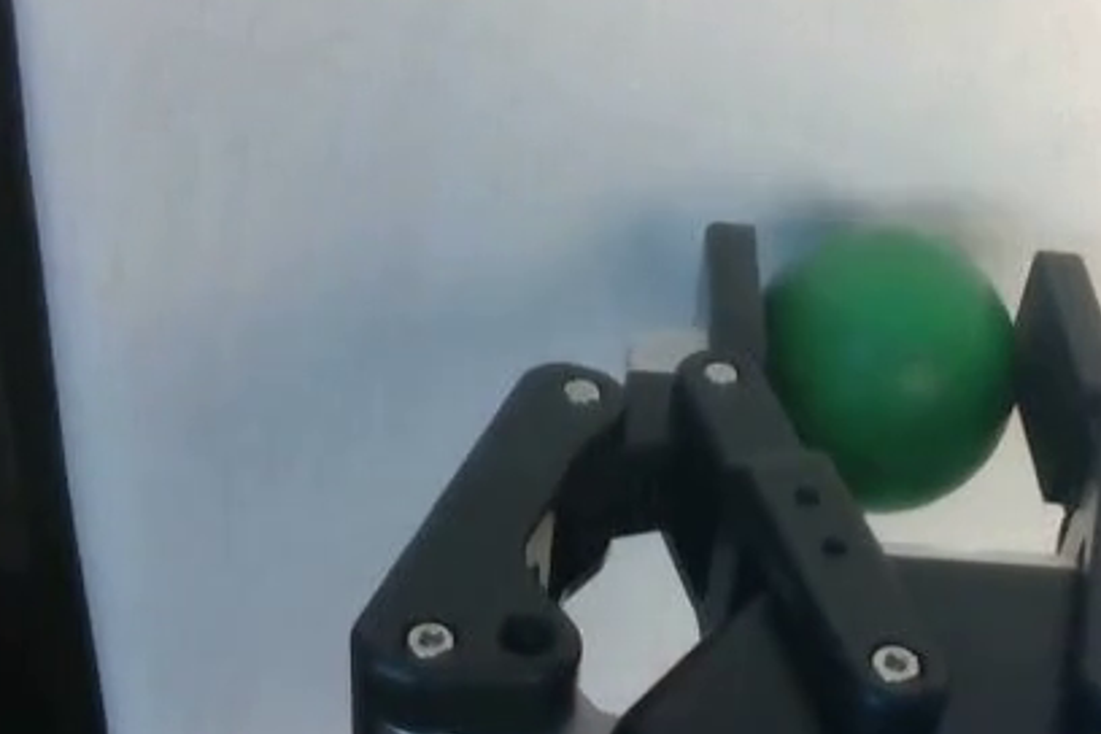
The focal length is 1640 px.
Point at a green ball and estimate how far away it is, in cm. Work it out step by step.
Location: (891, 333)
Edge pixels: (816, 252), (976, 466)
Span in pixels = √((976 − 816)² + (466 − 252)²) = 267 px
Physical span ≈ 4.2 cm
Distance from the camera = focal length × physical span ÷ span in pixels = 1640 × 4.2 ÷ 267 = 25.8 cm
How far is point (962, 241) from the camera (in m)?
0.275
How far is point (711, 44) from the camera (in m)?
0.256
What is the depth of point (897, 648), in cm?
14.2
